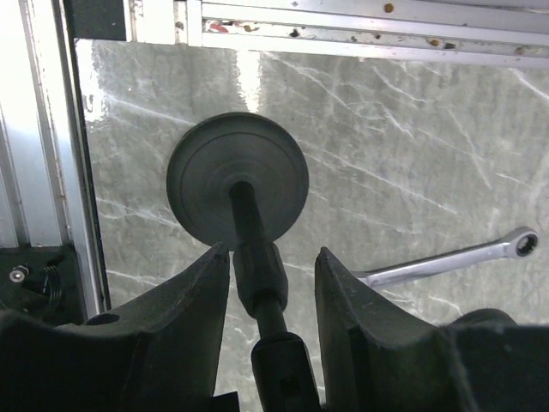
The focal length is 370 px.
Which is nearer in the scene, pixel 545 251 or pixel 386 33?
pixel 386 33

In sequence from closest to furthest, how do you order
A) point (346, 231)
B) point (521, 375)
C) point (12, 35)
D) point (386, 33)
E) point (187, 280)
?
point (521, 375), point (187, 280), point (12, 35), point (386, 33), point (346, 231)

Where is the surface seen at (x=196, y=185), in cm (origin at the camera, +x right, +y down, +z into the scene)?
(-5.6, -1.5, 27.3)

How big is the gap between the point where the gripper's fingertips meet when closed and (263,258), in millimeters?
35

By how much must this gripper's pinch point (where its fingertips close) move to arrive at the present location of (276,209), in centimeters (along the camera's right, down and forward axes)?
(0.2, -1.5, 13.9)

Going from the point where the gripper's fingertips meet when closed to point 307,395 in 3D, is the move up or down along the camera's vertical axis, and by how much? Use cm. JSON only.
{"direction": "down", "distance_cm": 4.3}

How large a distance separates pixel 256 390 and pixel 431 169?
281mm

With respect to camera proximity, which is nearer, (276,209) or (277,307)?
(277,307)

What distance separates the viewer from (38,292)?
0.293 metres

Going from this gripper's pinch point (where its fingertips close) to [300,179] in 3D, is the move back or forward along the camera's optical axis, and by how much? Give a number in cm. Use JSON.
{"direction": "forward", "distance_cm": 14.1}

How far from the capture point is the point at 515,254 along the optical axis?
36.5 centimetres

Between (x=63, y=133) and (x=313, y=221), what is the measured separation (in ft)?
0.657

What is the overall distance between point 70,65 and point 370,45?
21.3 cm

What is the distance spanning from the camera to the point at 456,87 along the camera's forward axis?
300 millimetres

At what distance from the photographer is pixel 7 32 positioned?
0.770 ft

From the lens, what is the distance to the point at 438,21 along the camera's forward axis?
29.8cm

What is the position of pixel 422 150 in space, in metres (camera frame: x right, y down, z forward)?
(0.128, -0.048, 0.315)

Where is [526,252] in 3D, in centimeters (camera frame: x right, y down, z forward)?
(26.0, 4.8, 36.8)

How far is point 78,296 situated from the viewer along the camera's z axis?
0.301 meters

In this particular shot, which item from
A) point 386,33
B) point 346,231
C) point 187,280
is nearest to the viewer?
point 187,280

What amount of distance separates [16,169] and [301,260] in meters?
0.229

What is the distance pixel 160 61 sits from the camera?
257mm

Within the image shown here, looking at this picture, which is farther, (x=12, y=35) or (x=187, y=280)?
(x=12, y=35)

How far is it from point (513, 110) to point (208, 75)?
263 millimetres

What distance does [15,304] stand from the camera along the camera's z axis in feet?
0.956

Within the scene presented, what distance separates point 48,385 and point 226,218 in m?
0.243

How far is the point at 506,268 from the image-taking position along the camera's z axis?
38.2 centimetres
